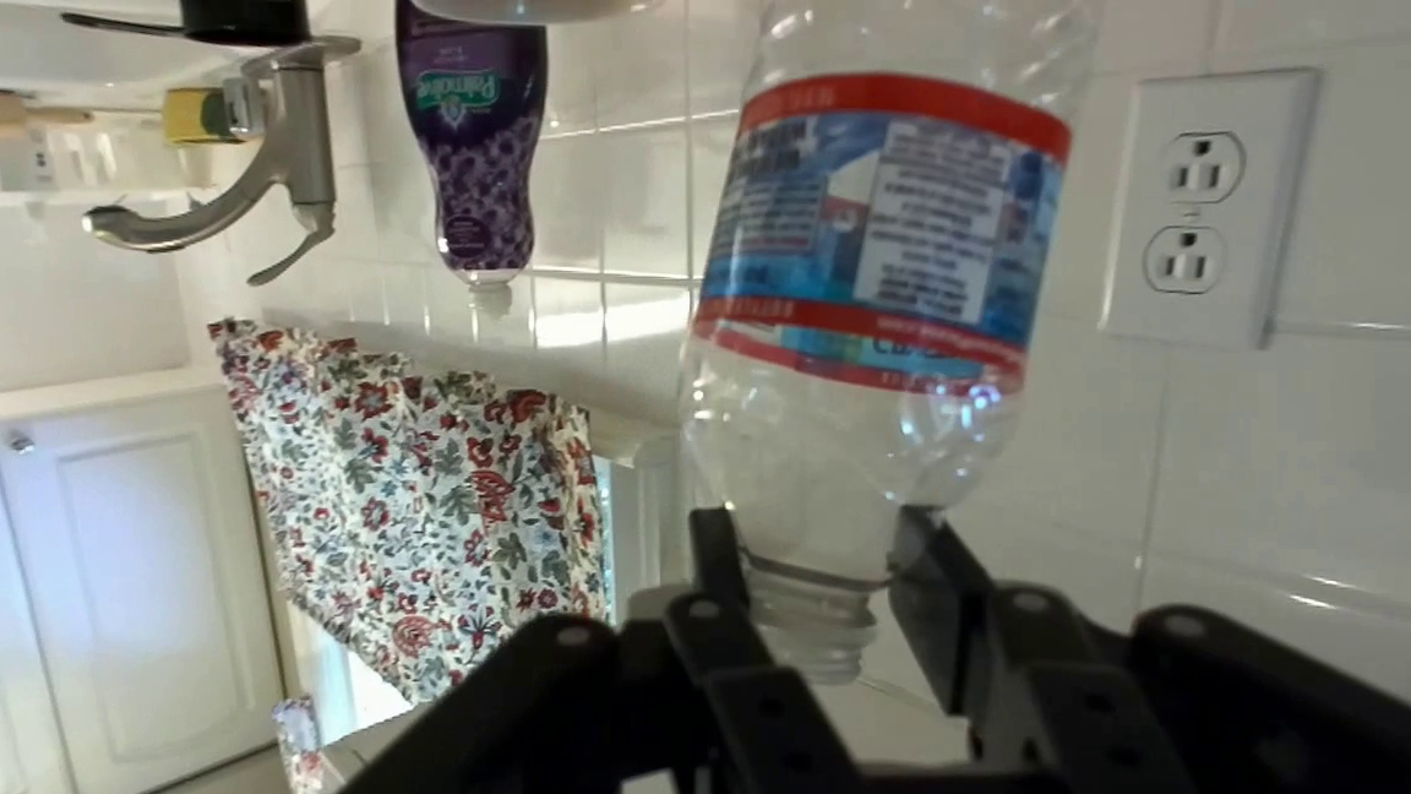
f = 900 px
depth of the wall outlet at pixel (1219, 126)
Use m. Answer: 0.371
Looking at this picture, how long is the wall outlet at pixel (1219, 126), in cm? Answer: 10.9
